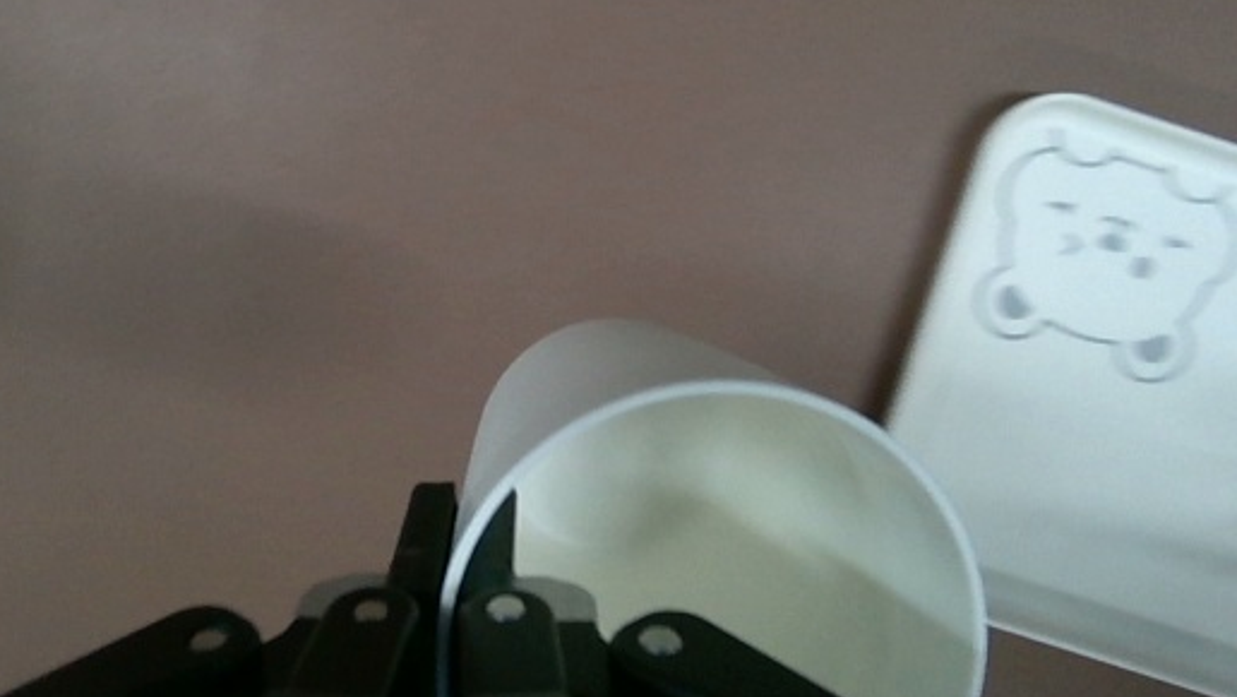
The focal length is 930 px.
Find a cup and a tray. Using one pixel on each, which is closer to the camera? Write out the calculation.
Cup: pixel (704, 544), depth ≈ 19.5 cm
Tray: pixel (1185, 498), depth ≈ 39.5 cm
Depths: 19.5 < 39.5
Closer to the camera: cup
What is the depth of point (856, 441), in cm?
15.1
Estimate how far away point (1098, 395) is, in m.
0.393
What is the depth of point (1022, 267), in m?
0.390
